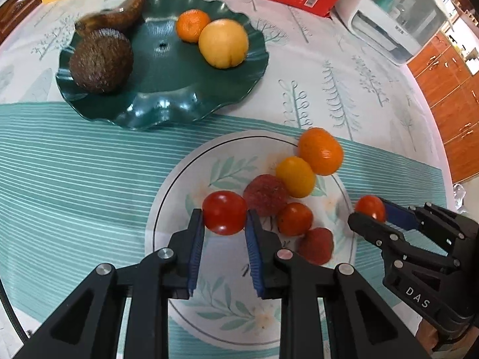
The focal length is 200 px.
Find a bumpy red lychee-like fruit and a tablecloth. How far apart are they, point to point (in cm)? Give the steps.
Bumpy red lychee-like fruit: pixel (264, 194), depth ≈ 14.3 cm
Tablecloth: pixel (56, 165), depth ≈ 14.2 cm
Offset in the image plane ≈ 18.3 cm
Depth offset = 14.3 − 14.2 = 0.1 cm
Straight-line distance = √(offset in the image plane² + depth offset²) = √(18.3² + 0.1²) = 18.3 cm
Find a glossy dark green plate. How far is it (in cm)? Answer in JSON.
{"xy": [143, 112], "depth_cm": 16.2}
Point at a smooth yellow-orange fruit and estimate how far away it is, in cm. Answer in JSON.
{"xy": [223, 42], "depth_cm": 16.9}
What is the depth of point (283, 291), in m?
0.064
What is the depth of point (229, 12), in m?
0.225
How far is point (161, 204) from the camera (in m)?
0.152
